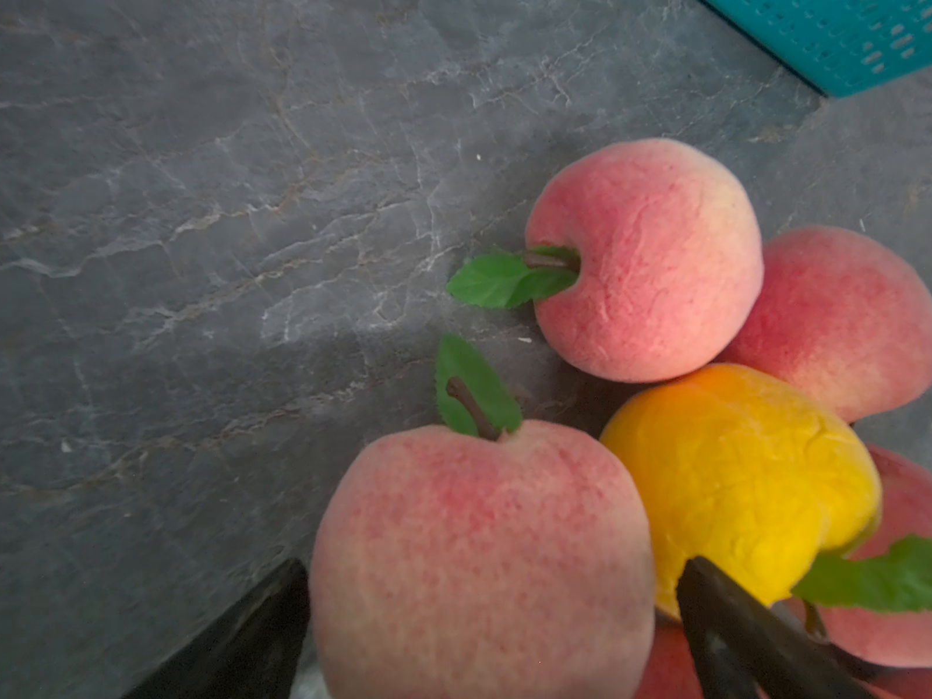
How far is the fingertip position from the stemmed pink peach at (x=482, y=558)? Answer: 33 millimetres
